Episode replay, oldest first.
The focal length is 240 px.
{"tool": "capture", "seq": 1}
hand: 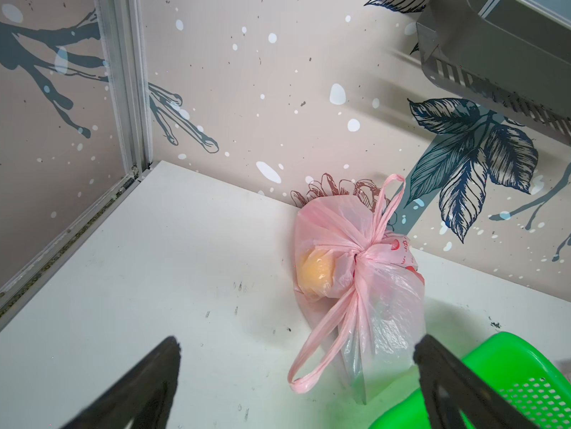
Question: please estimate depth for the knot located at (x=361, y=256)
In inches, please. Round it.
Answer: 14 inches.

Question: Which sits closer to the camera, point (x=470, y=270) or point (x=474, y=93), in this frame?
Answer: Point (x=474, y=93).

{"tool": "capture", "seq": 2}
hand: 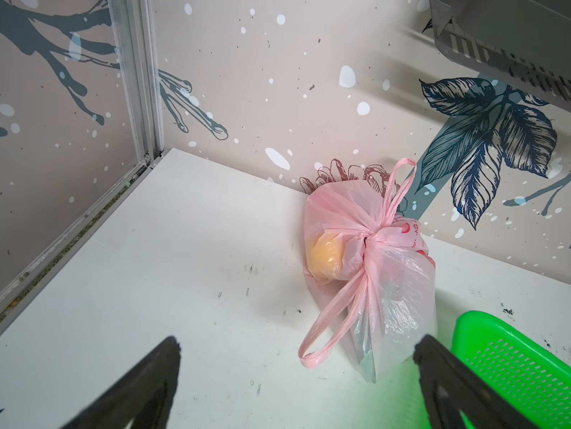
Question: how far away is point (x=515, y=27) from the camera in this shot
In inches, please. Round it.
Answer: 8 inches.

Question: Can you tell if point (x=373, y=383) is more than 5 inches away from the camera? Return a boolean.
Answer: True

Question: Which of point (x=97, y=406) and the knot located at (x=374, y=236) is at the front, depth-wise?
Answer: Point (x=97, y=406).

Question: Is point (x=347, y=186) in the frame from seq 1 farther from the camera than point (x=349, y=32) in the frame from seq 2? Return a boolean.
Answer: True

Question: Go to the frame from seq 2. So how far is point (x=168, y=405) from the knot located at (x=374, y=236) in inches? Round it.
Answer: 13 inches.

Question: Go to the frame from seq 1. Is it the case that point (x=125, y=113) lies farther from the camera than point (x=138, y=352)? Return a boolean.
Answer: True

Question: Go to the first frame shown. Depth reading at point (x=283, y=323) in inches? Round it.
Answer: 15 inches.

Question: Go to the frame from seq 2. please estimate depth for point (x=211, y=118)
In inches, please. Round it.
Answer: 20 inches.

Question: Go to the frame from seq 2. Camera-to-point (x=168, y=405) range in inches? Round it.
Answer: 4 inches.

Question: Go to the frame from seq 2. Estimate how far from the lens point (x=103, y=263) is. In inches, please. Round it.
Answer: 14 inches.

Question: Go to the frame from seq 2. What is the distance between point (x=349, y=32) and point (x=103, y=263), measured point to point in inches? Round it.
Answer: 19 inches.

